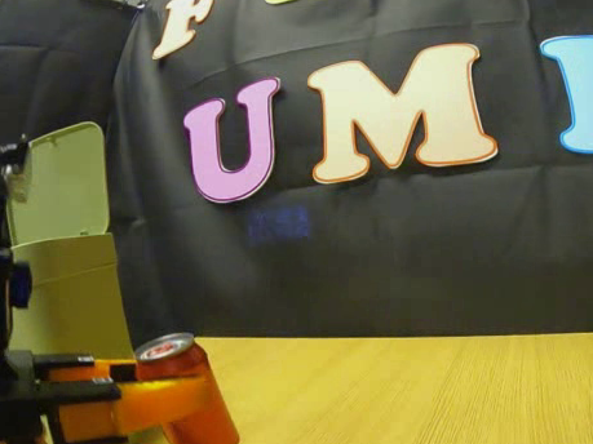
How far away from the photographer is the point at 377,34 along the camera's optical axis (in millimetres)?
781

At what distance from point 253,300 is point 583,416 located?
71.1cm

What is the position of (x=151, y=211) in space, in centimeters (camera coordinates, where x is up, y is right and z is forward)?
(5.8, -38.5, 109.1)

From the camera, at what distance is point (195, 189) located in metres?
0.998

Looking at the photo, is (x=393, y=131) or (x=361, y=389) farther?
(x=393, y=131)

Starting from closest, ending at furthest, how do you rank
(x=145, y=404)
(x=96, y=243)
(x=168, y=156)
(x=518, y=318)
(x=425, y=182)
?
1. (x=145, y=404)
2. (x=96, y=243)
3. (x=518, y=318)
4. (x=425, y=182)
5. (x=168, y=156)

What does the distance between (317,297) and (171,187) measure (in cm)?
51.0

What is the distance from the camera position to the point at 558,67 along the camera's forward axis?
593mm

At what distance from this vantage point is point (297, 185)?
0.845 meters

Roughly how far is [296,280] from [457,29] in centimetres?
64.3

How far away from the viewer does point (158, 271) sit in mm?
1079

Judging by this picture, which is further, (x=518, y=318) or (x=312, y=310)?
(x=312, y=310)

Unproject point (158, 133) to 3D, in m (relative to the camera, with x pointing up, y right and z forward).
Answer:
(0.291, -0.380, 1.088)

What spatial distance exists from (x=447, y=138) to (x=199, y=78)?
664mm

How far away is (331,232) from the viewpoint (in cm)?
80.2

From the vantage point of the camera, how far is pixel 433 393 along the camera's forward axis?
1.447 feet

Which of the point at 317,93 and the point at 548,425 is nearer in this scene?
the point at 548,425

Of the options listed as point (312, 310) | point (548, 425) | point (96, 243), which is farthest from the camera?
point (312, 310)

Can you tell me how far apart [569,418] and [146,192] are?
109.1 centimetres

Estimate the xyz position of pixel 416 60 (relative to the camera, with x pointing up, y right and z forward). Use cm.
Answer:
(35.9, 19.0, 73.0)

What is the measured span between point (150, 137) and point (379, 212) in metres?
0.710

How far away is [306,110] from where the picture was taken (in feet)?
2.767

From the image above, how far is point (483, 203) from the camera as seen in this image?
2.137 ft
